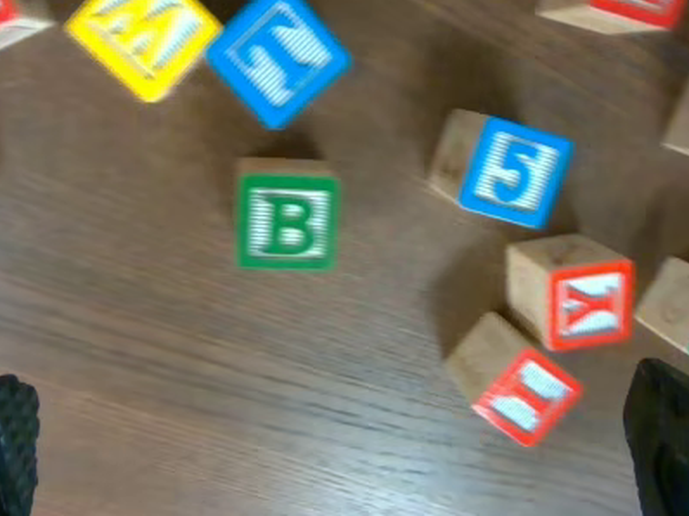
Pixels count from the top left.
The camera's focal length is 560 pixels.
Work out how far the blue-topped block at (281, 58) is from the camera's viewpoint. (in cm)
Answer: 16.0 cm.
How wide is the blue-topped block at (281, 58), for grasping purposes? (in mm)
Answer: Somewhere near 31 mm.
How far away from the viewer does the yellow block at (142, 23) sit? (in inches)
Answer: The yellow block at (142, 23) sits about 6.0 in away.
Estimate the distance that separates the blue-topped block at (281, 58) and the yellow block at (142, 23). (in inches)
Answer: It comes to 1.5 in.
